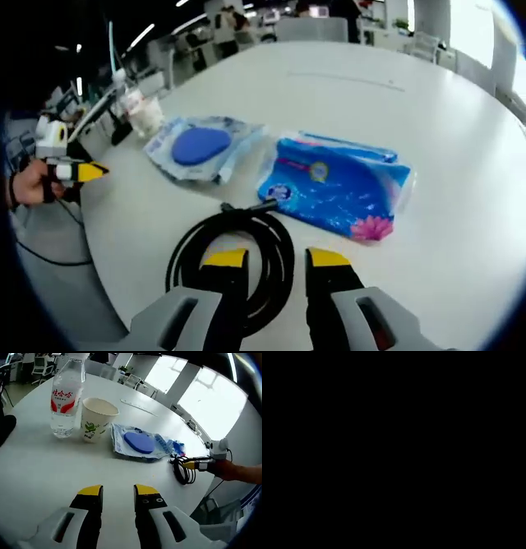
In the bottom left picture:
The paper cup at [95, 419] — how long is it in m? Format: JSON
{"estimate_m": 0.097}

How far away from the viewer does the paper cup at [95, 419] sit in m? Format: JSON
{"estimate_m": 0.163}

